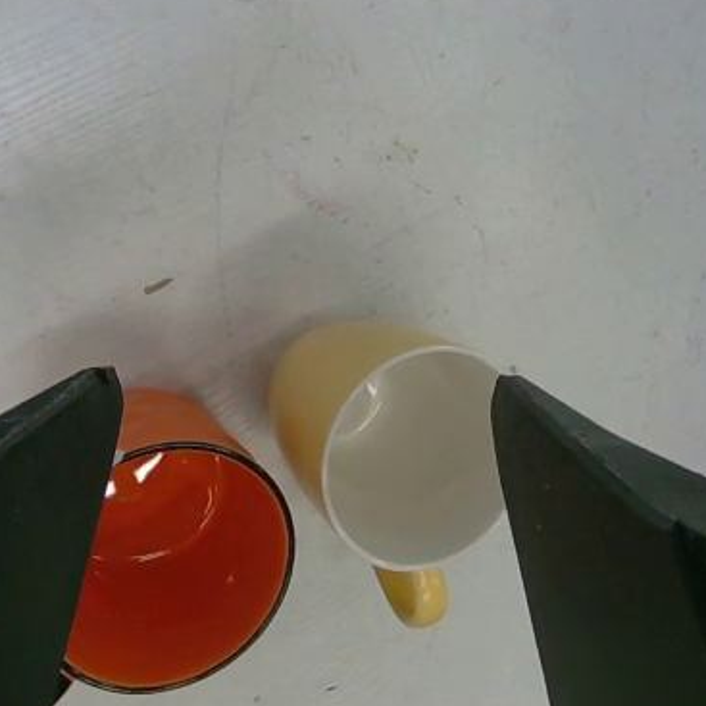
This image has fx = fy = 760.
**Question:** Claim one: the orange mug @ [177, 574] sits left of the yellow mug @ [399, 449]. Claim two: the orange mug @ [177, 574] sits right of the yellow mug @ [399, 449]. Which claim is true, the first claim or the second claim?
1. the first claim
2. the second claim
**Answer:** 1. the first claim

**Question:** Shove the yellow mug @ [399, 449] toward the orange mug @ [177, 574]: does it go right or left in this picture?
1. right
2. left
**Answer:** 2. left

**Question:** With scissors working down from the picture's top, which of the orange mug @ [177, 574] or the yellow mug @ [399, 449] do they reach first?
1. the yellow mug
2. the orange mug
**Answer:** 1. the yellow mug

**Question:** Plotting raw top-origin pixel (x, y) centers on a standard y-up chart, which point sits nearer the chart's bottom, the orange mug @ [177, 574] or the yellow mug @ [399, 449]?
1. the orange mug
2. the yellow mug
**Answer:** 2. the yellow mug

